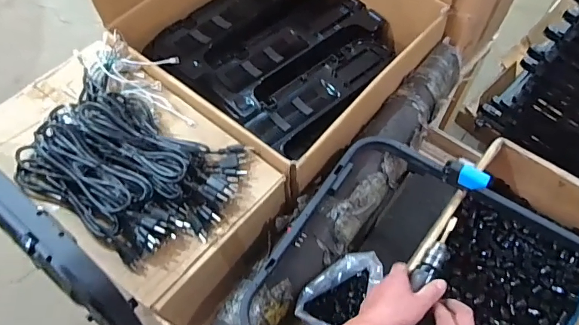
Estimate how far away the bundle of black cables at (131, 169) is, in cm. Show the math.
Endpoints: (53, 109), (215, 227)
True size ≈ 36.8 cm
Size in the image = √((215 - 53)² + (227 - 109)²) = 200 px
Focal length ≈ 430 px
Depth = focal length × true size / size in the image = 430 × 36.8 / 200 = 79.1 cm
